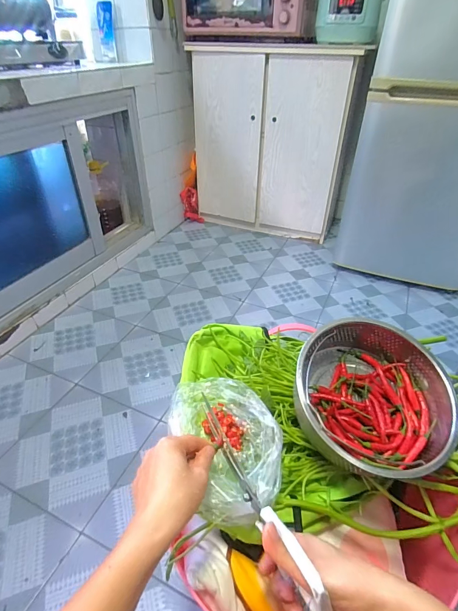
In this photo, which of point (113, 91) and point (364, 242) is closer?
point (113, 91)

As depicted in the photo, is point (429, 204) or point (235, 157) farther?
point (235, 157)

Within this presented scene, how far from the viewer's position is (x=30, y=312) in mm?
1161

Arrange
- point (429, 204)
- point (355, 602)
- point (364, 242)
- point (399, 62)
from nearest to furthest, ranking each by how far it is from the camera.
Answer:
point (355, 602), point (399, 62), point (429, 204), point (364, 242)

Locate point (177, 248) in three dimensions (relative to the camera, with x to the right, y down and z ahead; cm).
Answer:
(-24.1, -26.7, 162.9)

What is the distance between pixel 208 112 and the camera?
1539 millimetres

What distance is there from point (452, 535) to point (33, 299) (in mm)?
1234

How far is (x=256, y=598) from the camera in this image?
39.3cm

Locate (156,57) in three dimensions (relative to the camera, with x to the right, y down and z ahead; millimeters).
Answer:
(-285, -975, 1362)

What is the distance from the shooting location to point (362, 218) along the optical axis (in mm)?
1388

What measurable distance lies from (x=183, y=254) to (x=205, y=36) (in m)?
0.88

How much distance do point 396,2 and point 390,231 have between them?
0.71 metres

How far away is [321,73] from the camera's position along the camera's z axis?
1.28m

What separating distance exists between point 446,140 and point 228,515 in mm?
1293

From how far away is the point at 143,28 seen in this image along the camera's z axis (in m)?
1.32

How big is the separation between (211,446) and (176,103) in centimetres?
154.9

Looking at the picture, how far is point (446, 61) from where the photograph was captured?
1030mm

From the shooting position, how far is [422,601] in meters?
0.27

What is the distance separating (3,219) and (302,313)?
1.04 metres

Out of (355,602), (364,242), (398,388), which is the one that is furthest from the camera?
(364,242)

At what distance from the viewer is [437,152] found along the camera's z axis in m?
1.16

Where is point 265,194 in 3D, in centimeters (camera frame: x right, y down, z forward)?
(17.2, -52.6, 164.6)
